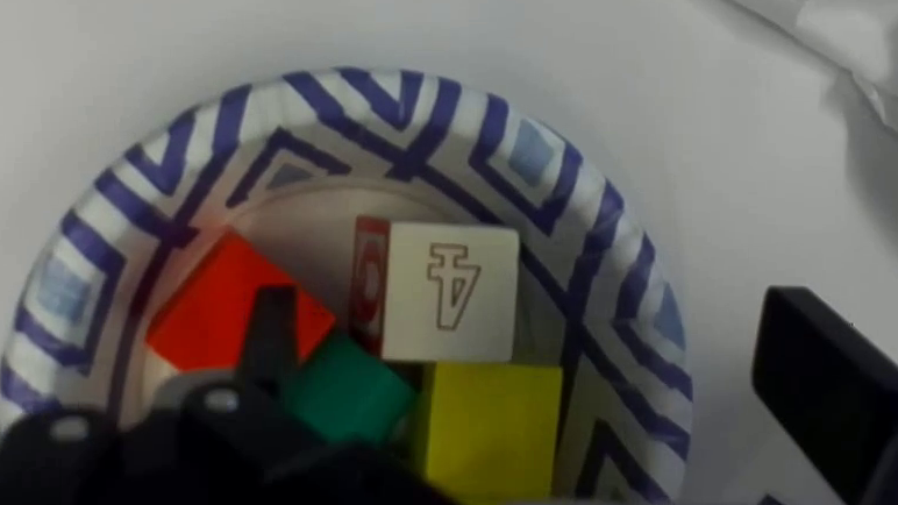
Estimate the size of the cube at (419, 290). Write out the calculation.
Actual size ≈ 4.3 cm
Endpoints: (351, 286), (517, 298)
Size in the image = sqrt((517 - 351)^2 + (298 - 286)^2) = 166 px
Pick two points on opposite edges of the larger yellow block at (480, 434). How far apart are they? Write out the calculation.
Actual size ≈ 3.5 cm
Endpoints: (414, 431), (555, 439)
Size in the image = sqrt((555 - 414)^2 + (439 - 431)^2) = 141 px
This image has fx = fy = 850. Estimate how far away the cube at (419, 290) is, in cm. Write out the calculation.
Distance from the camera = focal length * actual size / size in the image = 850 * 4.3 / 166 = 22.0 cm
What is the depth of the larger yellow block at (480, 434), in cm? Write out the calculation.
Distance from the camera = focal length * actual size / size in the image = 850 * 3.5 / 141 = 21.1 cm
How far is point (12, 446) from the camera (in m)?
0.104
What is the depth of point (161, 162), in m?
0.181
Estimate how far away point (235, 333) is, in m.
0.207
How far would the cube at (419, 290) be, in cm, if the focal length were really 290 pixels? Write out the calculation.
Distance from the camera = focal length * actual size / size in the image = 290 * 4.3 / 166 = 7.5 cm
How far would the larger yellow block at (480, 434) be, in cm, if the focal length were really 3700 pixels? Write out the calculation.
Distance from the camera = focal length * actual size / size in the image = 3700 * 3.5 / 141 = 91.8 cm
